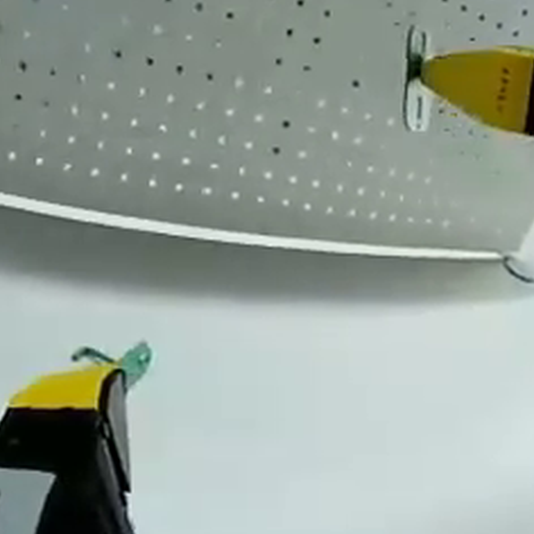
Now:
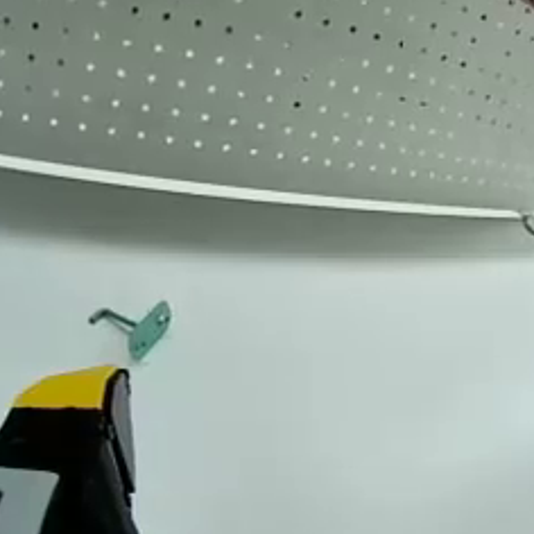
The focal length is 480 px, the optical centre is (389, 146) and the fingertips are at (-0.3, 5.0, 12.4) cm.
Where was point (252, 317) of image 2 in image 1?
[232, 358]
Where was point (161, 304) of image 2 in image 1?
[142, 344]
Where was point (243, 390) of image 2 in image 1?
[223, 427]
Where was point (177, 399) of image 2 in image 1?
[159, 434]
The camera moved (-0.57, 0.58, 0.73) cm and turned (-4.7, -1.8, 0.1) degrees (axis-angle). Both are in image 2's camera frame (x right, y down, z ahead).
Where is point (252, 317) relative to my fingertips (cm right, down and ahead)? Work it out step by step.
In image 1: (232, 358)
Lens distortion: too large to triangulate
Depth by eye ≈ 30.7 cm
Right of the camera ≈ -9.4 cm
Down from the camera ≈ 11.8 cm
Offset = (right, down, depth) - fingertips = (-9.4, 11.8, 30.7) - (-0.3, 5.0, 12.4) = (-9.1, 6.8, 18.3) cm
Would closing now pinch that exact spot? no
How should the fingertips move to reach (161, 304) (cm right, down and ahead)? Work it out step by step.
In image 1: (142, 344)
Lens distortion: too large to triangulate
Depth by eye ≈ 25.3 cm
Right of the camera ≈ -13.6 cm
Down from the camera ≈ 9.4 cm
Offset = (right, down, depth) - fingertips = (-13.6, 9.4, 25.3) - (-0.3, 5.0, 12.4) = (-13.3, 4.4, 12.9) cm
Would closing now pinch that exact spot? no
